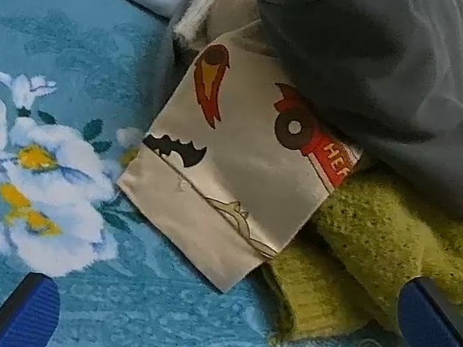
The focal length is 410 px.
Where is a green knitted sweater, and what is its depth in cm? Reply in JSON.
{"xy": [432, 248], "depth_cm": 24.0}
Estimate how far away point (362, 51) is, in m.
0.204
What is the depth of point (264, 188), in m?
0.239
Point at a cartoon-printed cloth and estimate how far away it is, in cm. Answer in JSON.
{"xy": [225, 168], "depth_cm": 25.1}
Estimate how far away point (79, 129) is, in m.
0.272
